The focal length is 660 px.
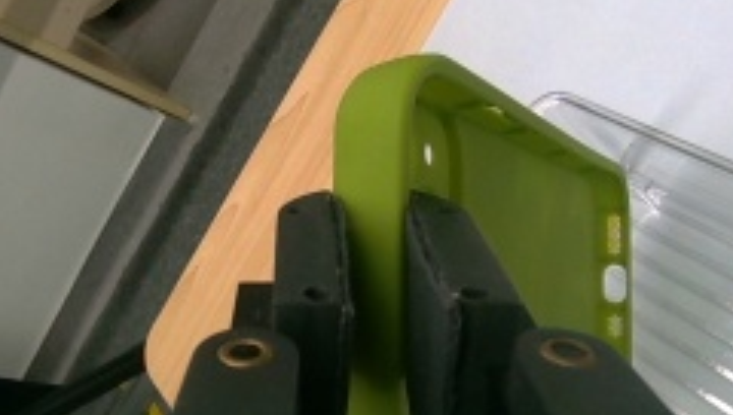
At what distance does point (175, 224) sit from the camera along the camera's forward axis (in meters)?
1.42

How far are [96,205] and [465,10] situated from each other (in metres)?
1.26

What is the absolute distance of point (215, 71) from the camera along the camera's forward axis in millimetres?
1473

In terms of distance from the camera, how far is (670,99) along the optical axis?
0.898ft

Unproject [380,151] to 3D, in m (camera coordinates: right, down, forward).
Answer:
(0.002, -0.008, 0.092)

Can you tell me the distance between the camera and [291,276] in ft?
0.27

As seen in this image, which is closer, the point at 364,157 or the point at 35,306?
the point at 364,157

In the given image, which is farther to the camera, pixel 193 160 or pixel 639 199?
pixel 193 160

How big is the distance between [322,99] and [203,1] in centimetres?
129.4

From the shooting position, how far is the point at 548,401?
0.07m

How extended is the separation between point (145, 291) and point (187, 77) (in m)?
0.51

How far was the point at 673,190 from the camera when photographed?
0.26 metres

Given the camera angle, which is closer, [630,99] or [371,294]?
[371,294]

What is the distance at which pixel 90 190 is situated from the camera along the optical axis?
54.62 inches

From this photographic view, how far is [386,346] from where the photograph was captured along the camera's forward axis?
9.1cm

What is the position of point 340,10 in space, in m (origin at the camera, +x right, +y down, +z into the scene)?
(-0.017, -0.125, 0.421)

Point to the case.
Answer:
(532, 224)

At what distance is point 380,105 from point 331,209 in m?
0.02
